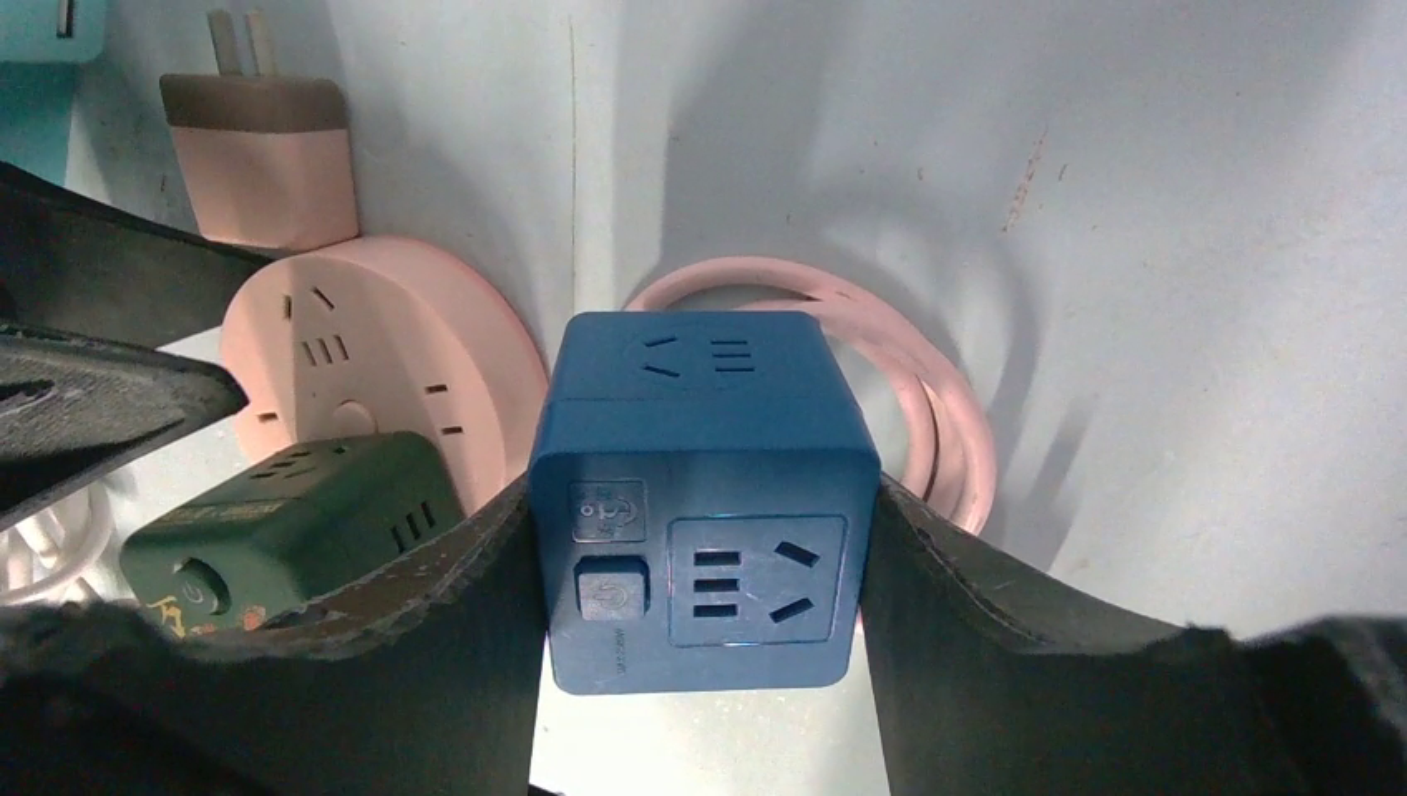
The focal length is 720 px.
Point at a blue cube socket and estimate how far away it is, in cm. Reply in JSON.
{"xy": [705, 465], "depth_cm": 11.4}
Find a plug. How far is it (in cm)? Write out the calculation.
Location: (261, 140)
Endpoints: (176, 154), (346, 108)
Apparent size = √((346 − 176)² + (154 − 108)²) = 176 px
Actual size ≈ 4.7 cm
Distance from the camera = focal length × actual size / apparent size = 720 × 4.7 / 176 = 19.2 cm
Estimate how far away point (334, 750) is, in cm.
6.2
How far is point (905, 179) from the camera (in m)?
0.168
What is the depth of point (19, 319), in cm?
20.5
